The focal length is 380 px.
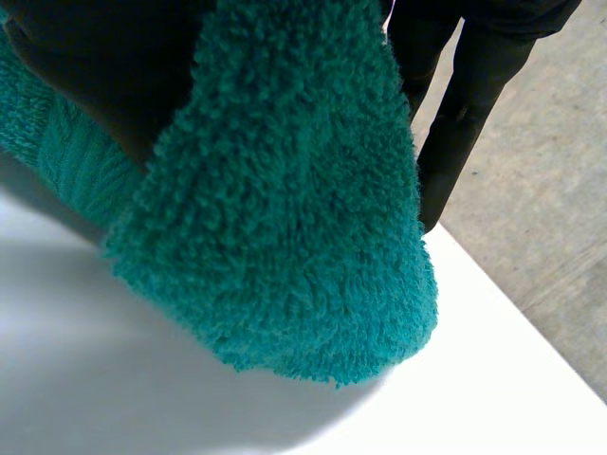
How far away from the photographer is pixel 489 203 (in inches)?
23.86

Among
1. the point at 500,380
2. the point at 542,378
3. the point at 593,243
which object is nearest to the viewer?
the point at 500,380

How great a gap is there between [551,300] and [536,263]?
55 millimetres

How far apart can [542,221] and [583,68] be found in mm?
238

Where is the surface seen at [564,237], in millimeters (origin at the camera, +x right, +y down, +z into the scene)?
(376, 19, 526)

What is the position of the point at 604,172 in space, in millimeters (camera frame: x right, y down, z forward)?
(420, -72, 510)

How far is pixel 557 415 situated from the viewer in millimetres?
280

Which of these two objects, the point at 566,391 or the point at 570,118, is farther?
the point at 570,118

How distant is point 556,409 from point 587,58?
1.728 ft

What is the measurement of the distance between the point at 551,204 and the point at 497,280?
13.6cm

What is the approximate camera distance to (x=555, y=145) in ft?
1.831

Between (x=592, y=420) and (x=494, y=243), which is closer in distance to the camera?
(x=592, y=420)

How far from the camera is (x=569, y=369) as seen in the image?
1.514 feet

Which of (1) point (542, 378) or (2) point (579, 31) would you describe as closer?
(1) point (542, 378)

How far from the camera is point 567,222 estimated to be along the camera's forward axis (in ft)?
1.730

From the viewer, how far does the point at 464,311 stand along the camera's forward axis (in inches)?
12.66

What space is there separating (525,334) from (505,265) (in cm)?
17.0

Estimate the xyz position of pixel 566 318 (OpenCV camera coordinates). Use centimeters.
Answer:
(36.4, 12.8, 50.5)

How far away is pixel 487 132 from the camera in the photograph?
0.631 metres

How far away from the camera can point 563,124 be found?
1.827ft

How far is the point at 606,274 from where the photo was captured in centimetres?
48.7

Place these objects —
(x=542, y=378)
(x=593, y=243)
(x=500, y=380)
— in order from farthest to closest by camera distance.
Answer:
(x=593, y=243)
(x=542, y=378)
(x=500, y=380)

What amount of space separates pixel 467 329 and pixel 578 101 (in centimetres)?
46.7
